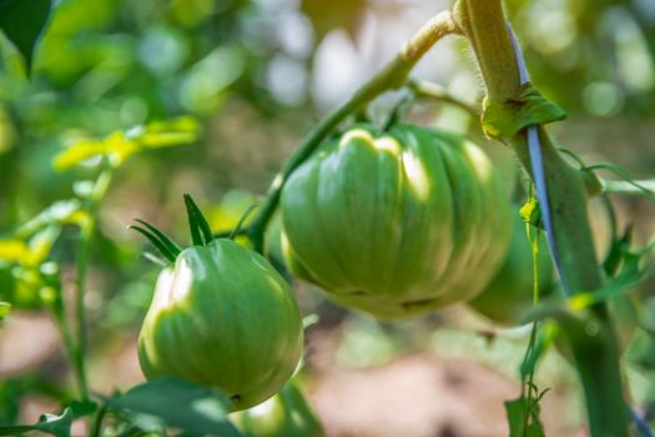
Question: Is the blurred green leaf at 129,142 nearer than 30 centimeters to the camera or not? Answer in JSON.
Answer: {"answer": false}

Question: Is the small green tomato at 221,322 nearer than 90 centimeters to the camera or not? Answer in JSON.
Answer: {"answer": true}

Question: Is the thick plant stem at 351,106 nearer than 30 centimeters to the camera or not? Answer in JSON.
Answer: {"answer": false}

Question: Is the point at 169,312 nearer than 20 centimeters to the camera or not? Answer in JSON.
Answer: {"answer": false}

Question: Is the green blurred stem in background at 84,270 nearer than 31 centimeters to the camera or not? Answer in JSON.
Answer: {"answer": false}

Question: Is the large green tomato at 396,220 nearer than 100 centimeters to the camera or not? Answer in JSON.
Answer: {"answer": true}

